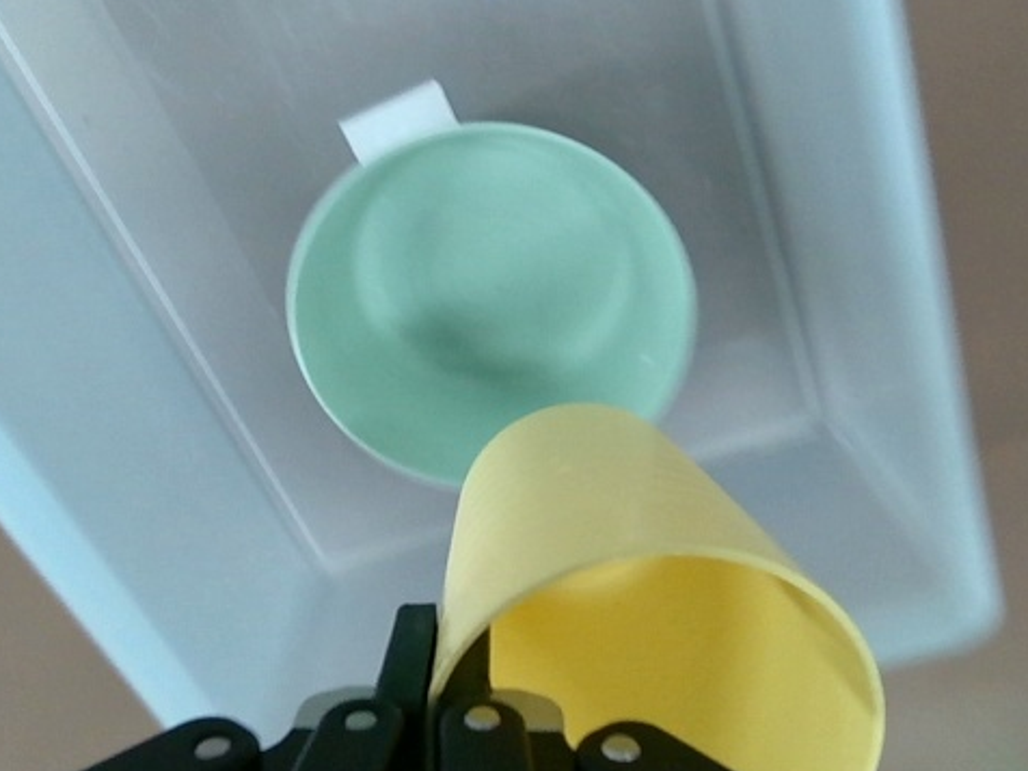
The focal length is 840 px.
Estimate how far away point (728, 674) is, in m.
0.18
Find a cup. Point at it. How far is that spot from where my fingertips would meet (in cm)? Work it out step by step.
Where the fingertips would meet: pixel (442, 654), depth ≈ 16.4 cm
Cup: pixel (484, 275), depth ≈ 29.8 cm
Ahead = object depth - fingertip depth = 29.8 - 16.4 = 13.4 cm
Right of the fingertips ≈ 0.7 cm
Down from the fingertips ≈ -8.4 cm
Straight-line distance = √(ahead² + right² + down²) = √(13.4² + 0.7² + (-8.4)²) = 15.8 cm
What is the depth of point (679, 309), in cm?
26.9
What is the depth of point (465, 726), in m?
0.12
